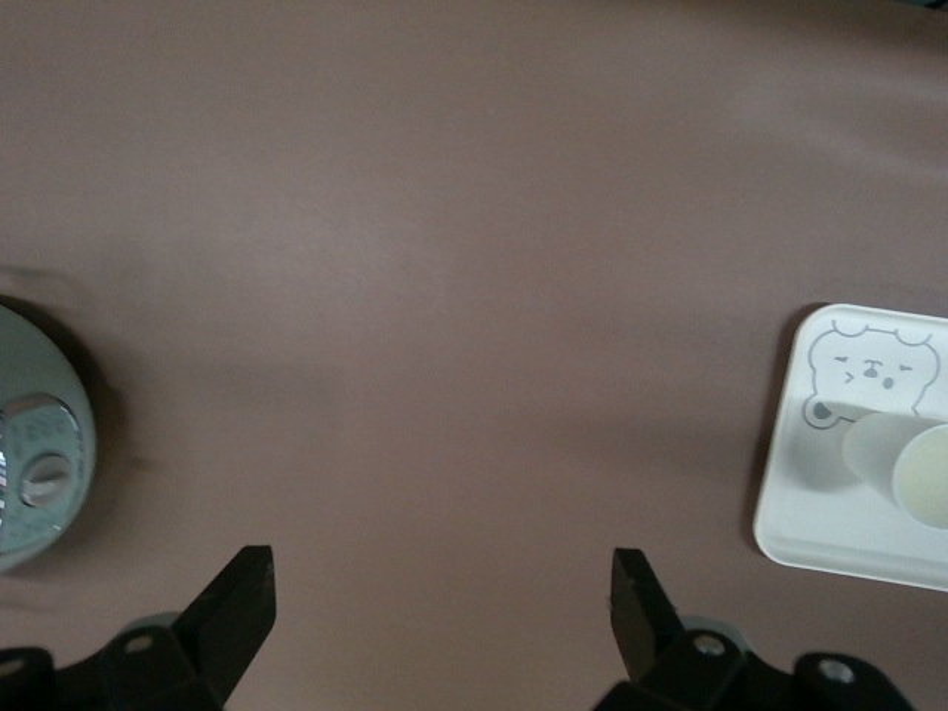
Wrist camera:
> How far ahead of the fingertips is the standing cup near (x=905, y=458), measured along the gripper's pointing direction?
22.3 centimetres
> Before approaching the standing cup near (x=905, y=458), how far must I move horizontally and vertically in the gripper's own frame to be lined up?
right by 30.1 centimetres, down by 2.3 centimetres
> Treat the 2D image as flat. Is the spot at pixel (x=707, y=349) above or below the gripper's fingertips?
above
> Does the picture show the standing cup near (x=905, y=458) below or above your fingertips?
above
